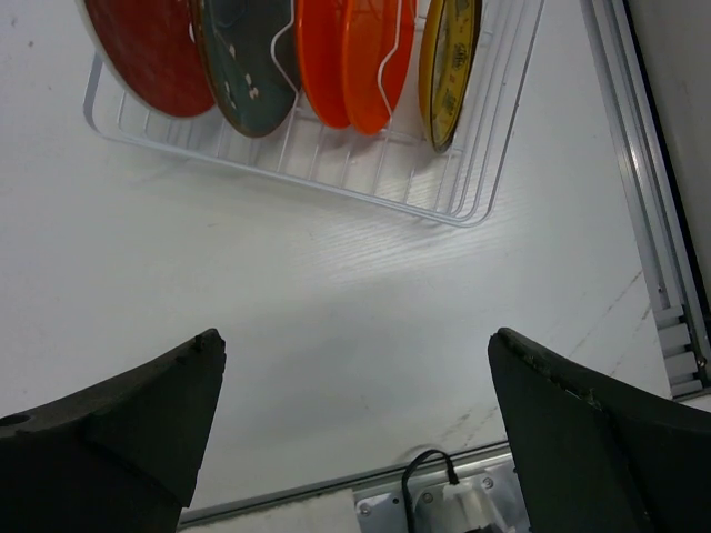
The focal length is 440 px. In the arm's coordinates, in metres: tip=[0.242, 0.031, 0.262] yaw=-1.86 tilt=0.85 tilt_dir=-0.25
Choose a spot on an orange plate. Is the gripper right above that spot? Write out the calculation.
Orange plate: pixel (371, 19)
Spot straight below the gripper: (370, 294)
Gap right in the image ≈ 0.004 m
Gap up in the image ≈ 0.200 m
Image right, in the arm's axes = (cos(yaw), sin(yaw)) = (cos(-1.86), sin(-1.86)) = (-0.285, -0.958)
Image up, in the arm's axes = (-sin(yaw), cos(yaw)) = (0.958, -0.285)
Move = gap right × image right + gap up × image up = 0.004 × (-0.285, -0.958) + 0.200 × (0.958, -0.285) = (0.190, -0.061) m
New position = tip + move = (0.242, 0.031) + (0.190, -0.061) = (0.432, -0.030) m
Distance to move = √(0.190² + (-0.061)²) = 0.200 m
Lined up (within 0.02 m)? 0.200 ≥ 0.02, so no
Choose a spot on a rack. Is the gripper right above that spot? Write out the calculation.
Rack: pixel (391, 169)
Spot straight below the gripper: (370, 294)
Gap right in the image ≈ 0.021 m
Gap up in the image ≈ 0.121 m
Image right, in the arm's axes = (cos(yaw), sin(yaw)) = (cos(-1.86), sin(-1.86)) = (-0.285, -0.958)
Image up, in the arm's axes = (-sin(yaw), cos(yaw)) = (0.958, -0.285)
Move = gap right × image right + gap up × image up = 0.021 × (-0.285, -0.958) + 0.121 × (0.958, -0.285) = (0.110, -0.055) m
New position = tip + move = (0.242, 0.031) + (0.110, -0.055) = (0.352, -0.024) m
Distance to move = √(0.110² + (-0.055)²) = 0.123 m
Lined up (within 0.02 m)? 0.123 ≥ 0.02, so no
